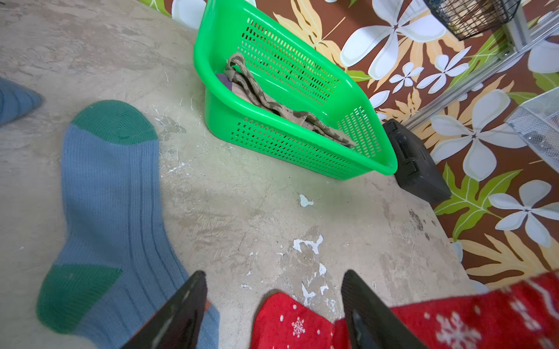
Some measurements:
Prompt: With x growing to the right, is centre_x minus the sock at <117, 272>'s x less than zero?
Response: No.

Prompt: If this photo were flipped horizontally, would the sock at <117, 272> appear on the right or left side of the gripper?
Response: Right.

